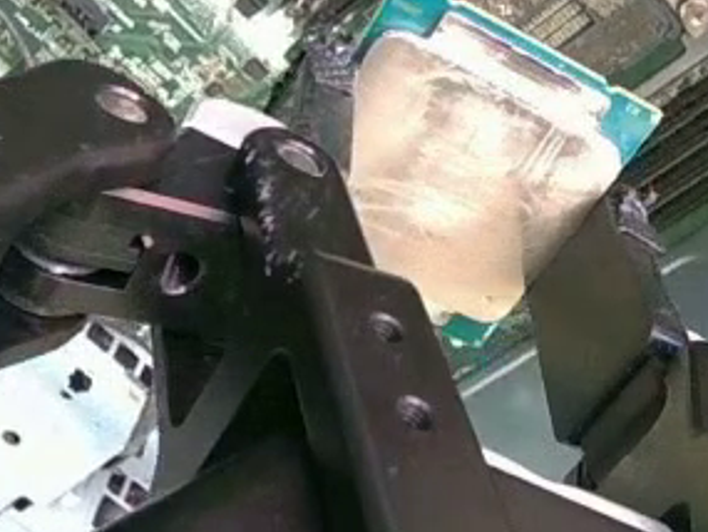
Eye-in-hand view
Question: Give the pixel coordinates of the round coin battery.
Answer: not found

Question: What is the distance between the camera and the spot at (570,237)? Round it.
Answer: around 15 centimeters

